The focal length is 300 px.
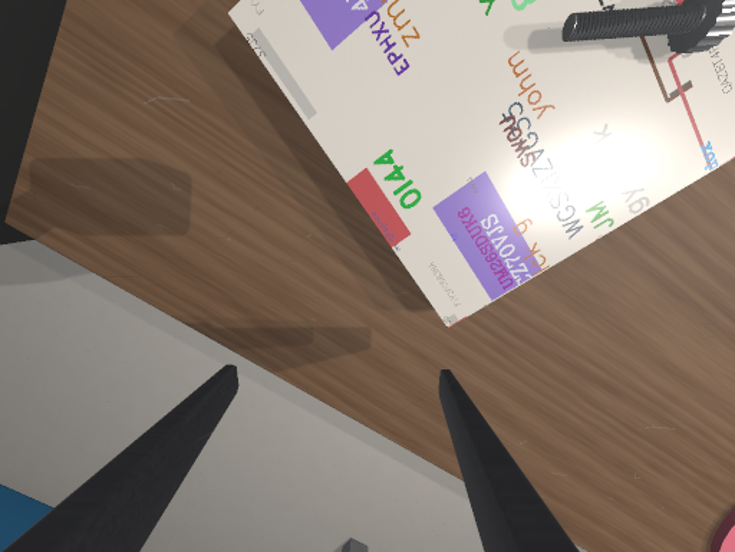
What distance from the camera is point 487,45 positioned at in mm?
85

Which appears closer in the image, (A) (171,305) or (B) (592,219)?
(B) (592,219)

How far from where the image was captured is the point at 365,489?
3.331ft

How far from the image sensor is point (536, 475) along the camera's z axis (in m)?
0.154

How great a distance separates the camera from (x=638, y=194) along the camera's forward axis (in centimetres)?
9.6

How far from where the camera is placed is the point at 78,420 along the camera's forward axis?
3.183ft

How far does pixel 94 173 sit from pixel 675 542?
1.113ft

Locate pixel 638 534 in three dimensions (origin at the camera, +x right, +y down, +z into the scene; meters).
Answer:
(0.149, 0.142, 0.164)

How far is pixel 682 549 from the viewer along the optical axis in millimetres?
166

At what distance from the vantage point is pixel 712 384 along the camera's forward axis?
13.5 cm

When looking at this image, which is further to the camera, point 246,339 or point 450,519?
point 450,519

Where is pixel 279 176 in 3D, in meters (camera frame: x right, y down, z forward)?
(-0.034, -0.039, 0.115)

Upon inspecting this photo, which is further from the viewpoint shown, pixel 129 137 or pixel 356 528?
pixel 356 528

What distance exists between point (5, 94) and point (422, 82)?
140 millimetres

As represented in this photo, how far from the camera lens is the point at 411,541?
108.0cm

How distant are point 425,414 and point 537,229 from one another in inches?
3.91

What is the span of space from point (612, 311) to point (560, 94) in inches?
3.62
